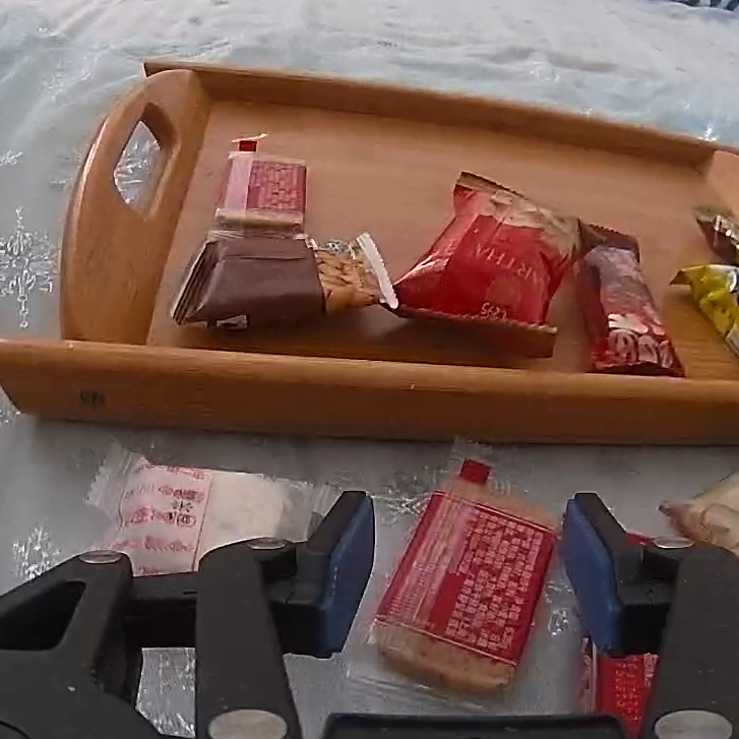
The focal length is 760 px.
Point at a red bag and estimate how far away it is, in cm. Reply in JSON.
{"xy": [491, 260], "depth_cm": 25.0}
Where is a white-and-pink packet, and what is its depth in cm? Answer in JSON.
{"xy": [186, 509], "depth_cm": 16.6}
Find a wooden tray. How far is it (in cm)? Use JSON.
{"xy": [481, 397], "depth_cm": 21.9}
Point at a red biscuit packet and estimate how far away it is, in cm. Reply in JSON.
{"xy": [466, 586], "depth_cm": 17.3}
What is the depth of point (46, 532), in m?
0.165
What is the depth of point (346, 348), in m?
0.244
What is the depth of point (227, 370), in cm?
19.9
